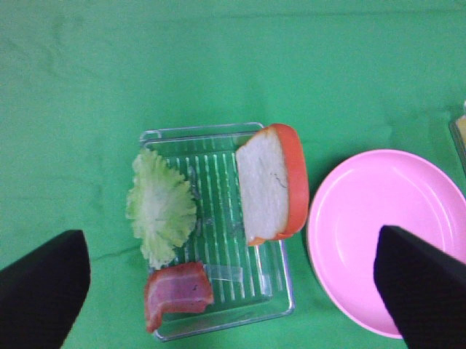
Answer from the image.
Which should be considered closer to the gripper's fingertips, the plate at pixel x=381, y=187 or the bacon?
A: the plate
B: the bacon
B
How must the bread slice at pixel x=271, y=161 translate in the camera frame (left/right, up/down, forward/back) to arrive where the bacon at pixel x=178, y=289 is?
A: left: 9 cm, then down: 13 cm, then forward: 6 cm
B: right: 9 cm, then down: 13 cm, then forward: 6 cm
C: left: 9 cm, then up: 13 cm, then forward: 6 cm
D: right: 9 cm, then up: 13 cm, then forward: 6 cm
A
